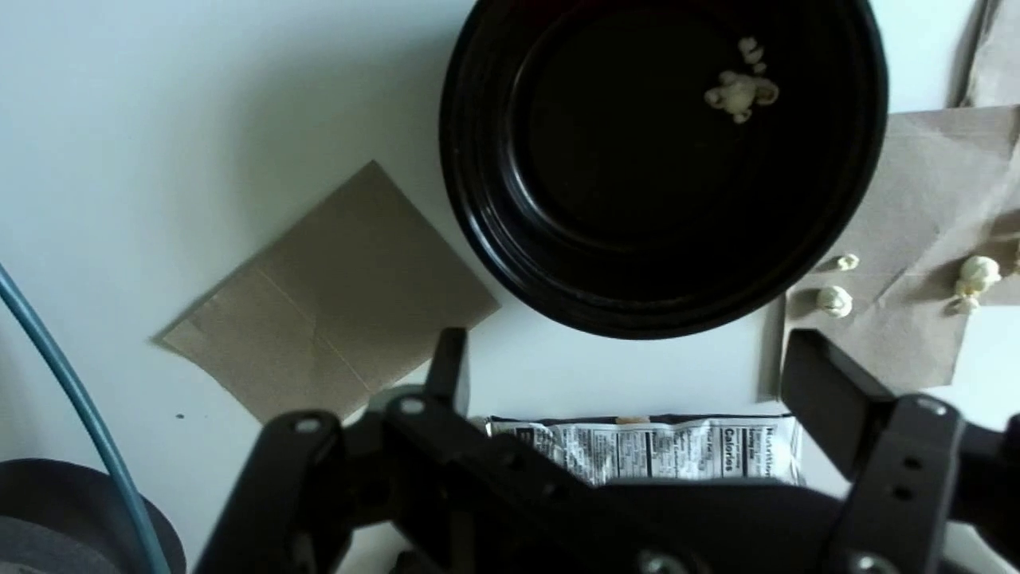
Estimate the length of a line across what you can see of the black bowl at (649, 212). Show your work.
Actual span: about 16.3 cm
Edge pixels: (443, 169), (873, 169)
Apparent span = 873 - 443 = 430 px
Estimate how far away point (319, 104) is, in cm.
28.3
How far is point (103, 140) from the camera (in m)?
0.292
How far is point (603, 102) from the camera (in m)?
0.269
